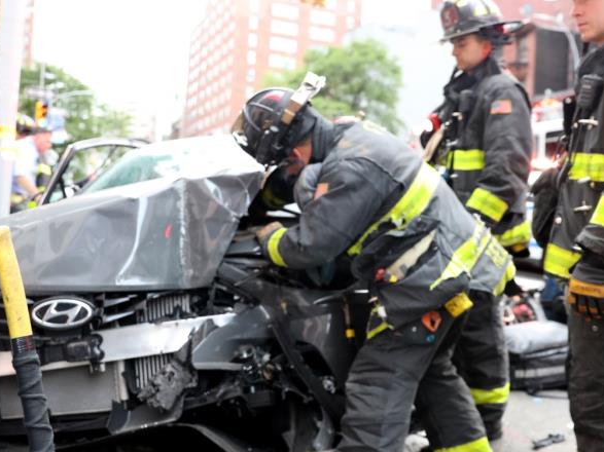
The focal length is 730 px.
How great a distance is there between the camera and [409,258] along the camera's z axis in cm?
264

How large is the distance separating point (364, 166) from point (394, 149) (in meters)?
0.18

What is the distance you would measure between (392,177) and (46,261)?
1240 millimetres

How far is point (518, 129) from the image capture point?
141 inches

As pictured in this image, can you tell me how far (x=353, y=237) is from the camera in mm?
2651

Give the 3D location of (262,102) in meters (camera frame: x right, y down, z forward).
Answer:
(-0.15, -0.48, 2.82)

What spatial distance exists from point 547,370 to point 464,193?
1.36m

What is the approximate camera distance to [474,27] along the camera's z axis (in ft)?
12.4

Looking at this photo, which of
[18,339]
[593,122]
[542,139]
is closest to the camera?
[18,339]

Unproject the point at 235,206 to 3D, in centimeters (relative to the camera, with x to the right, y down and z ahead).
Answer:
(-26, -8, 290)

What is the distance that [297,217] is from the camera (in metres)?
3.23

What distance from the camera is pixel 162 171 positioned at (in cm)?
312

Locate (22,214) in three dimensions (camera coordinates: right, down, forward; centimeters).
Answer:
(-103, -4, 270)

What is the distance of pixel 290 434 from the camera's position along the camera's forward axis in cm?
291

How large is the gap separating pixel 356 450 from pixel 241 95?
474 inches

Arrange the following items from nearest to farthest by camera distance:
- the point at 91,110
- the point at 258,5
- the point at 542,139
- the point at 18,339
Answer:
the point at 18,339
the point at 258,5
the point at 542,139
the point at 91,110

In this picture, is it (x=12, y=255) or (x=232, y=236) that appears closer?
(x=12, y=255)

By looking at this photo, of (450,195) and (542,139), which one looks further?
(542,139)

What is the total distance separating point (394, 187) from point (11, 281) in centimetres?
150

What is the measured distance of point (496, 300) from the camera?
3524 millimetres

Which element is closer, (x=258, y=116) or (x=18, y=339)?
(x=18, y=339)

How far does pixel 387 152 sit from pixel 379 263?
41 centimetres

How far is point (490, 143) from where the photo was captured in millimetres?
3608
